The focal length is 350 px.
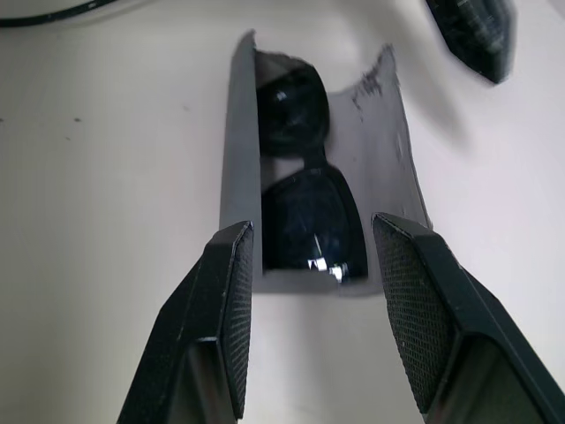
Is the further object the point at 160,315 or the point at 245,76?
the point at 245,76

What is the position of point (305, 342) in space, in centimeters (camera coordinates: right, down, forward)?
(1.3, 6.1, 16.0)

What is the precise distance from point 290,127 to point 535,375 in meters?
0.168

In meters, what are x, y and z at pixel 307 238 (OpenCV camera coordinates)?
(0.014, 0.013, 0.166)

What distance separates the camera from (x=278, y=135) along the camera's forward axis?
0.199m

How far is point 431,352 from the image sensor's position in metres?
0.065

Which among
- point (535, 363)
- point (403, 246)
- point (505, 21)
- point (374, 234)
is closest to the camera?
point (535, 363)

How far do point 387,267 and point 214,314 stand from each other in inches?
2.03

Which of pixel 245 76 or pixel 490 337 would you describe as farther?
pixel 245 76

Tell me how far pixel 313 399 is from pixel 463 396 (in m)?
0.101

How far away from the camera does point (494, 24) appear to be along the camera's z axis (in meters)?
0.160

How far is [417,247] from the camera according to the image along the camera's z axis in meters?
0.072

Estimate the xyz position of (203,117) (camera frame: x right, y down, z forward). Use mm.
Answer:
(-46, -59, 216)

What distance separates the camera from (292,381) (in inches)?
5.97

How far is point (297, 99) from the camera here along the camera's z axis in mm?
205

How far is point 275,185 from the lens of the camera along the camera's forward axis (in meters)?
0.184

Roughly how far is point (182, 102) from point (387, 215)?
16.5cm

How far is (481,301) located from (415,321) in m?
0.015

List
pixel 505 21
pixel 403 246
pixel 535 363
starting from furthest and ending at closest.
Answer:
1. pixel 505 21
2. pixel 403 246
3. pixel 535 363

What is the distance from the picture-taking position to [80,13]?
22.9 cm

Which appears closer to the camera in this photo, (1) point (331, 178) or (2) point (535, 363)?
(2) point (535, 363)

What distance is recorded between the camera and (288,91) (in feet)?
0.670
